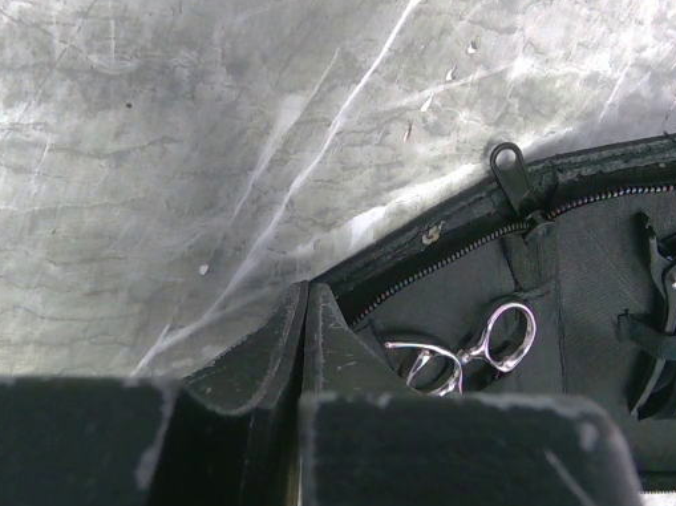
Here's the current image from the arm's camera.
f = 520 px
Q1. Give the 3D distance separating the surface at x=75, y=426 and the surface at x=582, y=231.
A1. About 19 cm

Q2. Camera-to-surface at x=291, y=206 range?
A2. About 14 cm

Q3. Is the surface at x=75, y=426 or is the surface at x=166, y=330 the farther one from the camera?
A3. The surface at x=166, y=330

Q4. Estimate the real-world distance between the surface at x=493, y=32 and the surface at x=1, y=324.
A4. About 15 cm

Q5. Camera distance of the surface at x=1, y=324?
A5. About 12 cm

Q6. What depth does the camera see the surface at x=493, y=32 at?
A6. About 14 cm

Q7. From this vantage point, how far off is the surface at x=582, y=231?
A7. About 19 cm

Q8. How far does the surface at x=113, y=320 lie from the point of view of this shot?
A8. About 13 cm

